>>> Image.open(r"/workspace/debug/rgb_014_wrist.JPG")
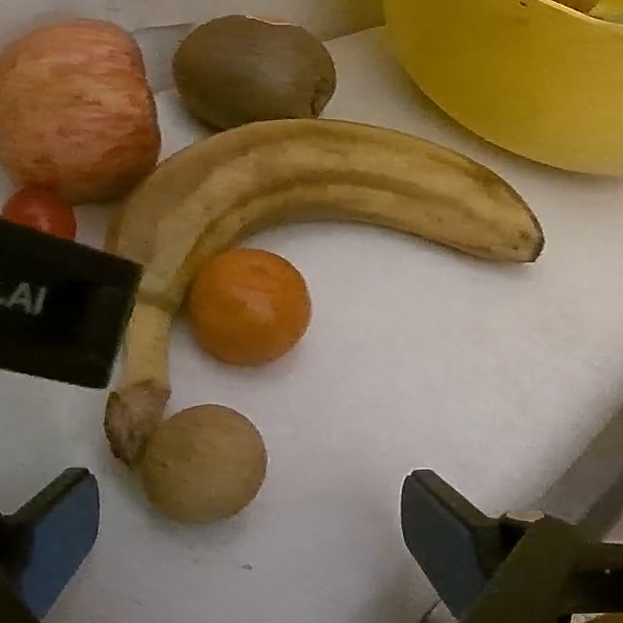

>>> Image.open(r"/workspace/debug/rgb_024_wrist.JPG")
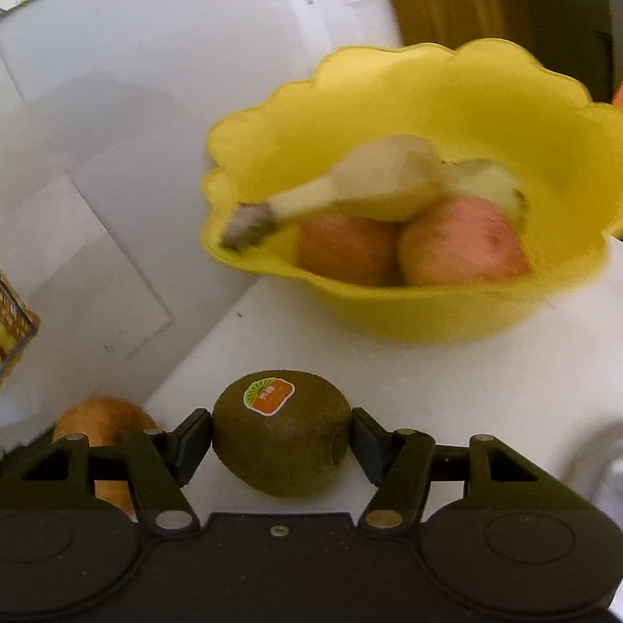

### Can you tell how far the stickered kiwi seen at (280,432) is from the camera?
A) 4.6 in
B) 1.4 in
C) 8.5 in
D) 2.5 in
A)

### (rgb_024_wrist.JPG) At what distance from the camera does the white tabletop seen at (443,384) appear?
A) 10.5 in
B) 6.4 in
B)

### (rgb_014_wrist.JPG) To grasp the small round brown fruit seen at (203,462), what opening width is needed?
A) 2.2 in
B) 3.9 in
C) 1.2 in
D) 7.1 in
C)

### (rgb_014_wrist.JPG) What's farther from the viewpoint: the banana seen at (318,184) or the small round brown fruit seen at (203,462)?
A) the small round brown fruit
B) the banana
B)

